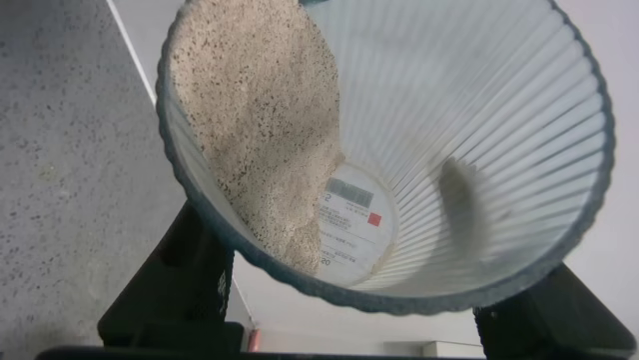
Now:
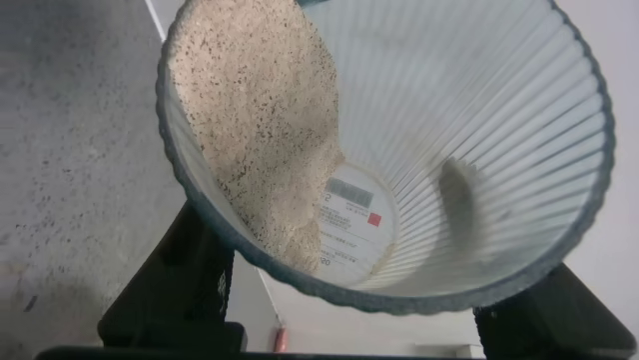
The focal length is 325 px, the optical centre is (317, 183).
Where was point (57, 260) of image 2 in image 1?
[25, 310]
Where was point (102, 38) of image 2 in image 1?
[73, 76]
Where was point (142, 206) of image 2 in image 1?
[114, 238]
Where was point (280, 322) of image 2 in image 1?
[253, 323]
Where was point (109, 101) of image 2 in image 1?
[80, 138]
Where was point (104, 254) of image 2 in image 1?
[75, 293]
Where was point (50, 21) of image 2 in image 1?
[17, 68]
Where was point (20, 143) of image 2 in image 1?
out of view
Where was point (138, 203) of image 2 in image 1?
[110, 235]
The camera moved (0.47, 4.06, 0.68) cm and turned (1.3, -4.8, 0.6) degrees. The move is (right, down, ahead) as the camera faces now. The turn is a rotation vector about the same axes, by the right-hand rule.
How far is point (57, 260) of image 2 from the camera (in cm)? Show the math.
Match in image 1: (25, 310)
Lens distortion: small
Without the rotation = (25, 310) rotated by (-1.3, 4.8, -0.6) degrees = (70, 312)
Shift in y = 312 − 260 = 52 px
Pixels from centre = 312 − 183 = 129 px
Depth = (focal length × move down − pixels from centre × move ahead) ÷ shift = (325 × 4.06 − 129 × 0.68) ÷ 52 = (1319.5 − 87.72) ÷ 52 = 1231.78 ÷ 52 = 23.7 cm
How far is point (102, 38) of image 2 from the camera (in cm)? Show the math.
Match in image 1: (73, 76)
Lens distortion: small
Without the rotation = (73, 76) rotated by (-1.3, 4.8, -0.6) degrees = (114, 92)
Shift in y = 92 − 38 = 54 px
Pixels from centre = 92 − 183 = -91 px
Depth = (focal length × move down − pixels from centre × move ahead) ÷ shift = (325 × 4.06 − (-91) × 0.68) ÷ 54 = (1319.5 − (-61.88)) ÷ 54 = 1381.38 ÷ 54 = 25.6 cm
